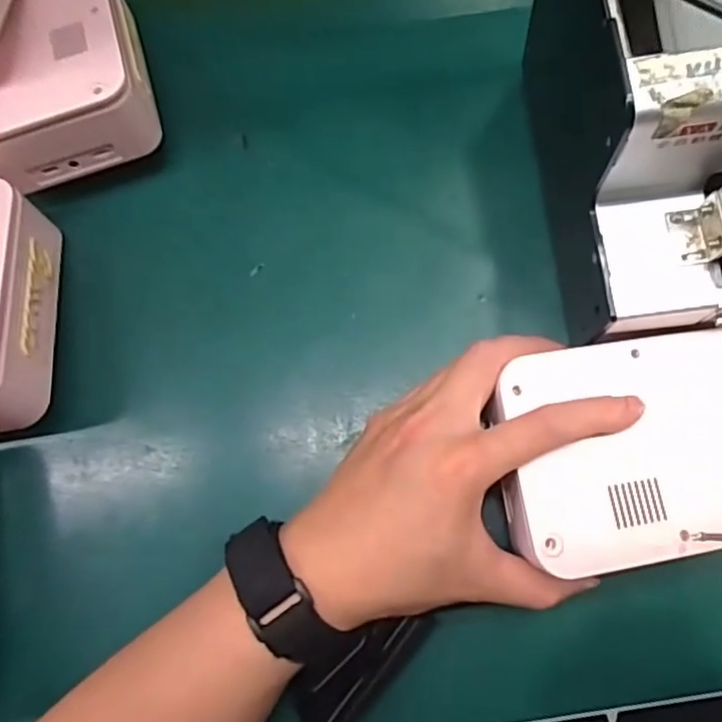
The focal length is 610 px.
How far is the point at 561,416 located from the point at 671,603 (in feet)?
0.433

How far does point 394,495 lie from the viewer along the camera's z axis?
0.258m

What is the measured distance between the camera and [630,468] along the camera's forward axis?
0.262 meters

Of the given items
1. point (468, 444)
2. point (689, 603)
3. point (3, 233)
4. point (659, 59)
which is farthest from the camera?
point (3, 233)

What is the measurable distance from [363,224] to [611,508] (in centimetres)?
21.4

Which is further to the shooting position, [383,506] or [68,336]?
[68,336]

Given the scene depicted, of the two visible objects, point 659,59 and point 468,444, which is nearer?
point 659,59

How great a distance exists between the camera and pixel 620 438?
26.5 centimetres

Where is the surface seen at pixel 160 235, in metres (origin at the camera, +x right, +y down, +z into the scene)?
(-0.113, -0.072, 0.365)

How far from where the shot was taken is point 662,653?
0.964 ft

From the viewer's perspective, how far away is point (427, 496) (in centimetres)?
25.3

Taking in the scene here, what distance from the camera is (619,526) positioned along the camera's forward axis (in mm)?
256

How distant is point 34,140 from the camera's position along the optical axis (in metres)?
0.345

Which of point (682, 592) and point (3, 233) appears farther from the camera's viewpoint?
point (3, 233)

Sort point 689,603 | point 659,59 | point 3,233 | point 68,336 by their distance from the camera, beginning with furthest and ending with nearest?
point 68,336
point 3,233
point 689,603
point 659,59

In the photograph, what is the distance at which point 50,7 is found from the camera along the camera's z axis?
357 millimetres

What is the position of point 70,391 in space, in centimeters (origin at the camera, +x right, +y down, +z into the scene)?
(-15.6, 1.6, 35.5)

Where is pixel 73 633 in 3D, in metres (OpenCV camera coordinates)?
(-0.148, 0.142, 0.344)

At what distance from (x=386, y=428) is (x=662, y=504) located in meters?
0.127

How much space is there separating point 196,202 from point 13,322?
0.381 feet

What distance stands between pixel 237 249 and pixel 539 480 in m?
0.217

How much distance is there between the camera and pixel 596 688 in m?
0.297

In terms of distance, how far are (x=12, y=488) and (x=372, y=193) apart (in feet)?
0.864
